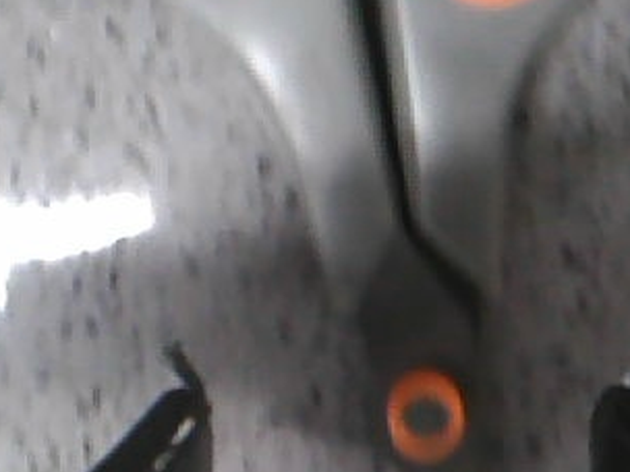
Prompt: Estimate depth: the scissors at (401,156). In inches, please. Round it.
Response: 5 inches

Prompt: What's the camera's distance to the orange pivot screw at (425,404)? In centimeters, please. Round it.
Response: 14 centimeters

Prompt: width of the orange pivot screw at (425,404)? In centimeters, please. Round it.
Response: 1 centimeter

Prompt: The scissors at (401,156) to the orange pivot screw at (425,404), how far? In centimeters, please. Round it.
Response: 3 centimeters

